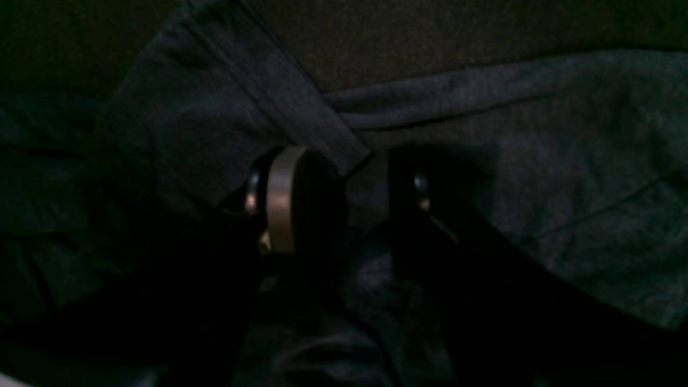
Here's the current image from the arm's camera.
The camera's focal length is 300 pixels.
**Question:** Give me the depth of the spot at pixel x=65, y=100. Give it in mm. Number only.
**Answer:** 152

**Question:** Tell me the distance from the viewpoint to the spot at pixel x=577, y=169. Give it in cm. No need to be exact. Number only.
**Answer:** 11

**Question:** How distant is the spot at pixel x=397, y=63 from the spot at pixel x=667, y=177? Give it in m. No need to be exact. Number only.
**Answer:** 0.10

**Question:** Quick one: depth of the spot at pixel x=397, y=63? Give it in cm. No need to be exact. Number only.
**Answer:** 11

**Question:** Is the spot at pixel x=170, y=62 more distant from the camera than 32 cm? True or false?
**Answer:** false

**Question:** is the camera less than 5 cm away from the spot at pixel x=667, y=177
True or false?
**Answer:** false

